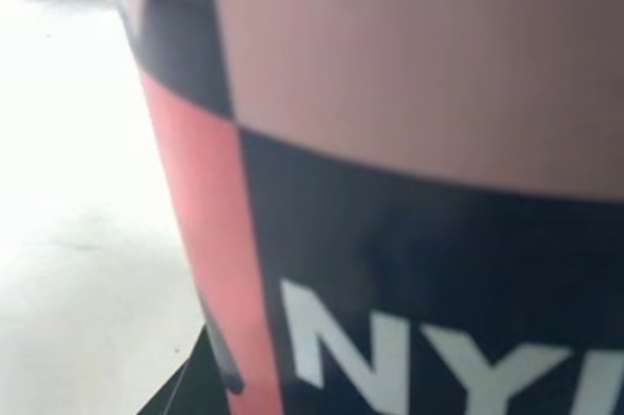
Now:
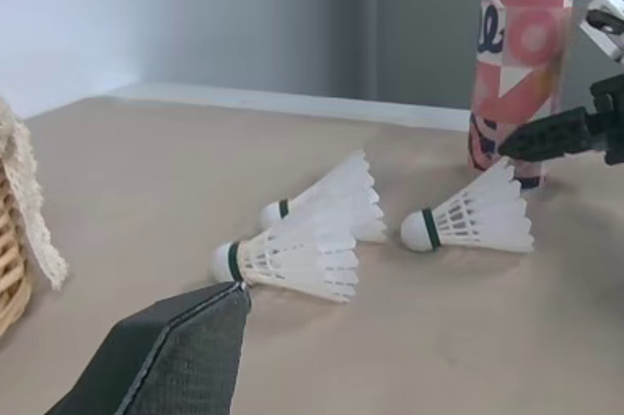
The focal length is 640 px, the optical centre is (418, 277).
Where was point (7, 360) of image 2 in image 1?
out of view
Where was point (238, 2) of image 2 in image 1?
out of view
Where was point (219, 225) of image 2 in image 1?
out of view
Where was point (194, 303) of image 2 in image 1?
on the gripper
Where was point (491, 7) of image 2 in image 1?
out of view
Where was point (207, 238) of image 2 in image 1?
out of view
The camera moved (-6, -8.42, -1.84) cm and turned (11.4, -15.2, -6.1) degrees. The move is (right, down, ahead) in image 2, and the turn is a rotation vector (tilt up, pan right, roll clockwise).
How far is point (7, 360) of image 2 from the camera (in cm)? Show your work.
In image 1: out of view, so can't triangulate
Estimated depth ≈ 29.9 cm
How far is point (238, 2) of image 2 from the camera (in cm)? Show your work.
In image 1: out of view, so can't triangulate
Estimated depth ≈ 92.4 cm
